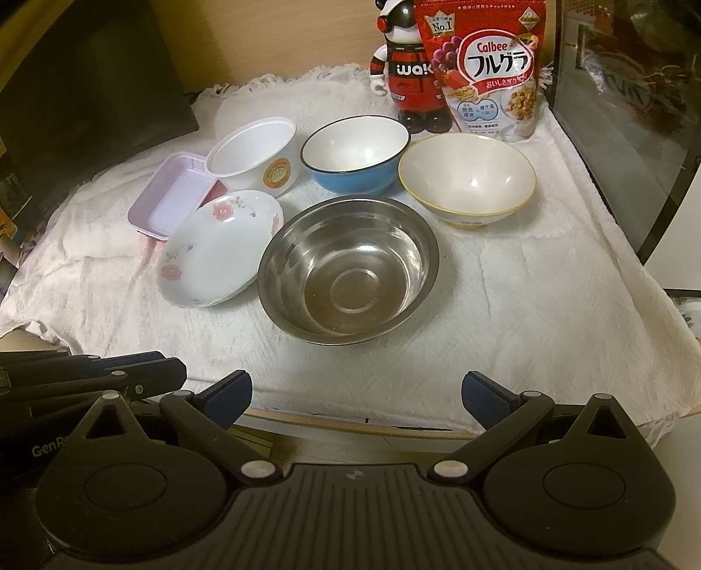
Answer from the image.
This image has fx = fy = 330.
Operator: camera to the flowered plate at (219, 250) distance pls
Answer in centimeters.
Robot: 40.8 centimeters
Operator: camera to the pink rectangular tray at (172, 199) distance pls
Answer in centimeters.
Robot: 47.4 centimeters
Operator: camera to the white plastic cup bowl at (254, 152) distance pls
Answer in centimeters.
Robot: 47.9 centimeters
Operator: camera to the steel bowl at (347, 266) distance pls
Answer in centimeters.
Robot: 35.2 centimeters
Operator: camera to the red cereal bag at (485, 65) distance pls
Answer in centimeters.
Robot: 34.3 centimeters
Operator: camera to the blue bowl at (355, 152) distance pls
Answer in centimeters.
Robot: 42.1 centimeters
